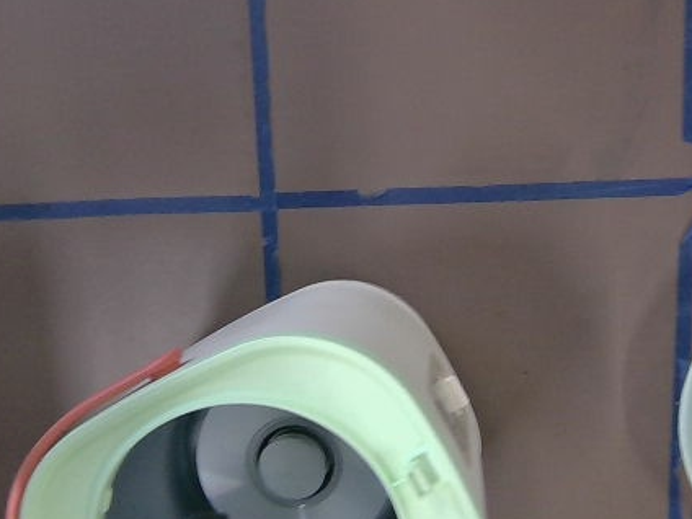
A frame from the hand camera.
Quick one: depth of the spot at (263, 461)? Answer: 0.430m
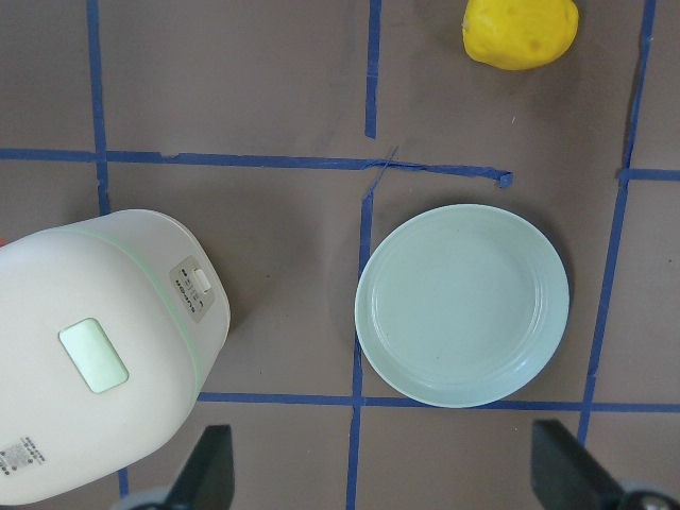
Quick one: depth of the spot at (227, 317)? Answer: 0.440m
